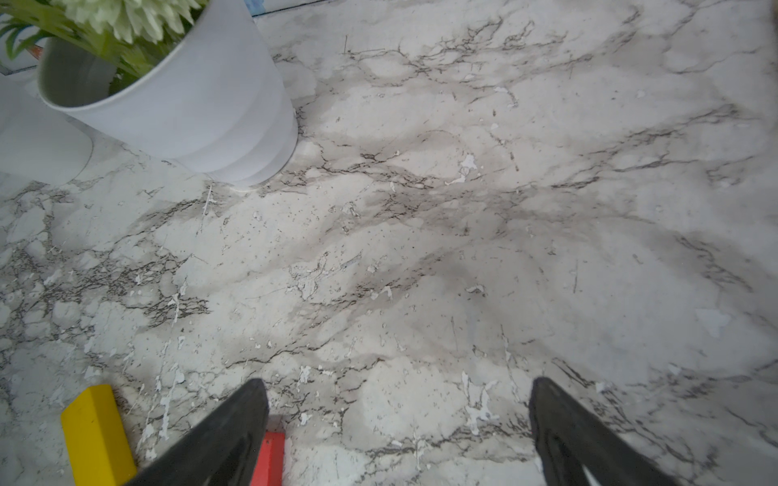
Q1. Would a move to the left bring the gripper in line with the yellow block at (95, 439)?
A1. Yep.

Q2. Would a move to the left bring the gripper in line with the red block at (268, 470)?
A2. Yep.

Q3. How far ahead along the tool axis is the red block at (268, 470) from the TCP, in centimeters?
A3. 2.7 cm.

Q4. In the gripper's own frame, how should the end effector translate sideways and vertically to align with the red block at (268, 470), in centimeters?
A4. Left by 7.5 cm, then down by 10.3 cm.

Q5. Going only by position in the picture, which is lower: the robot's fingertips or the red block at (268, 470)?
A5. The red block at (268, 470).

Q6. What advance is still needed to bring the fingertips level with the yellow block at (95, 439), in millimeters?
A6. 52 mm.

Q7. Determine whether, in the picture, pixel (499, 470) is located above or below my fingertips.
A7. Below.

